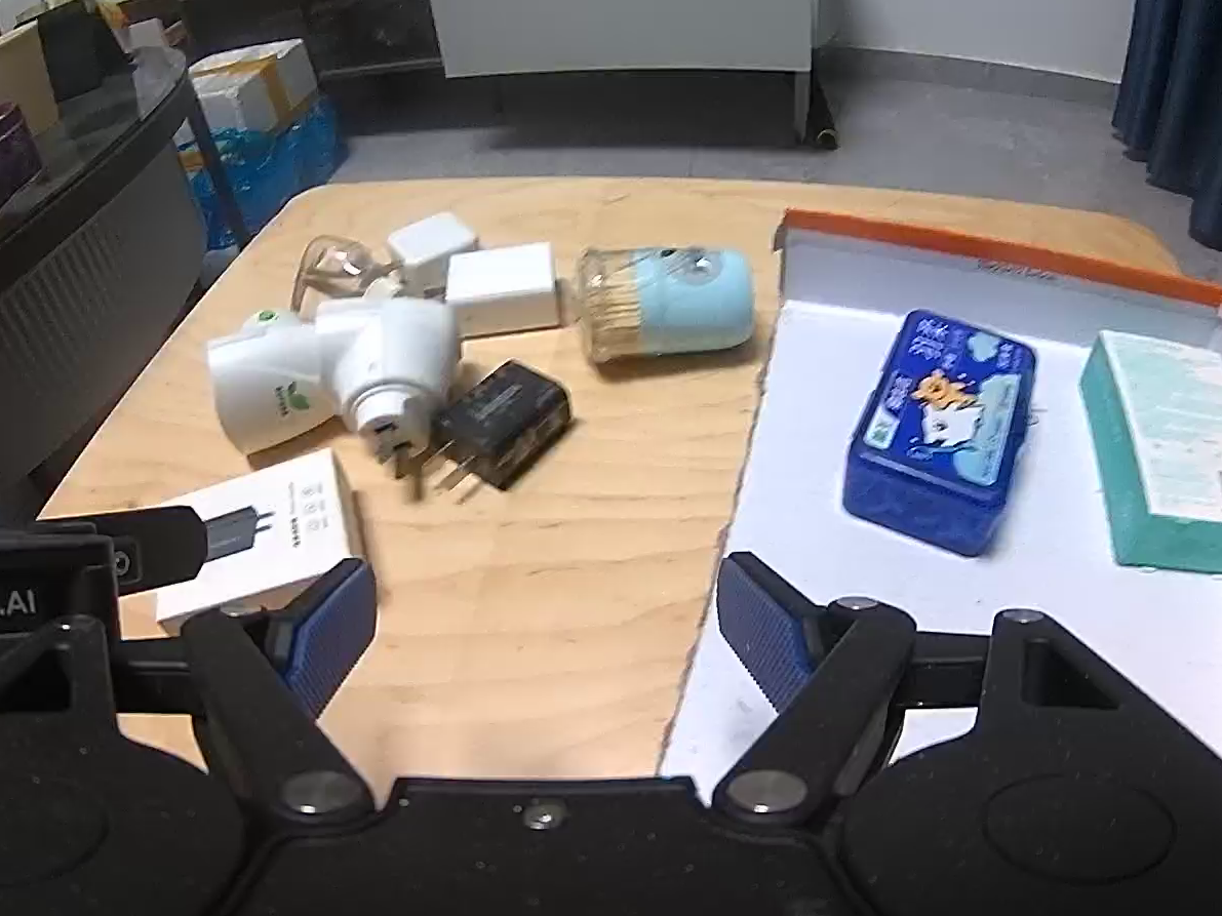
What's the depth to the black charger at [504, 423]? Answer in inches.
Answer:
Approx. 11.4 inches.
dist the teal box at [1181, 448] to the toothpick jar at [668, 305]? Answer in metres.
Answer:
Approx. 0.217 metres.
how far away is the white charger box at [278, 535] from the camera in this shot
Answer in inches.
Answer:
Approx. 10.0 inches.
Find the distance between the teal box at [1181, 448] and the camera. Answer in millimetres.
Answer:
Approx. 211 millimetres.
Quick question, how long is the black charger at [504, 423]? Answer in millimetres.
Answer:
Approx. 59 millimetres.
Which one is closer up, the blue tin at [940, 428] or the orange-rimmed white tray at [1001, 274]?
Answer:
The blue tin.
